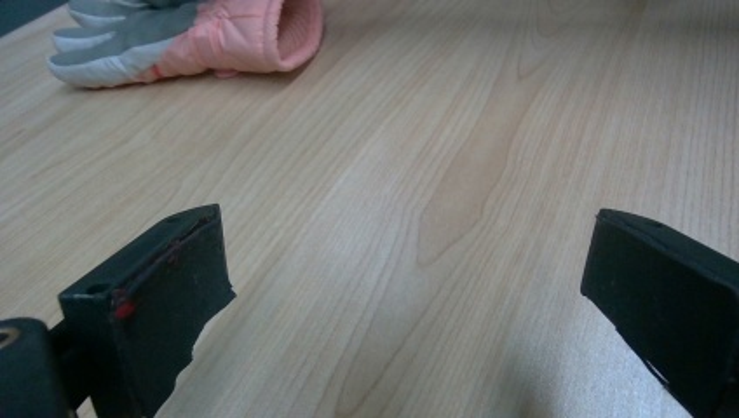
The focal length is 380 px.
Question: Can you tell if pixel 304,65 is more than 10 cm away from the camera?
Answer: Yes.

Question: how far is it pixel 589,335 to the glove at 216,40
Roughly is fine. Tell me briefly.
Answer: Roughly 24 cm.

Question: Not the pixel distance, the real one: how far is pixel 691,333 from pixel 255,91? Roughly is fine. Tell me briefly.
Answer: They're about 23 cm apart.

Question: Which is farther out, the glove at 216,40 or pixel 589,335? Tell me briefly.
Answer: That would be the glove at 216,40.

Question: Taking depth into account, what's the distance between pixel 304,65 and pixel 53,131? Roughly is fine. Tell me briefly.
Answer: Somewhere around 17 cm.

Question: Pixel 691,333 and pixel 527,364: how much farther off is the second one? Roughly is fine. Tell me briefly.
Answer: 5 cm behind.

Question: what's the real distance pixel 527,364 to pixel 318,77
Roughly is fine. Tell me briefly.
Answer: Just about 19 cm.

Question: Please tell me the depth of pixel 318,77 as seen from the camera. Roughly is fine. Tell me briefly.
Answer: Roughly 23 cm from the viewpoint.

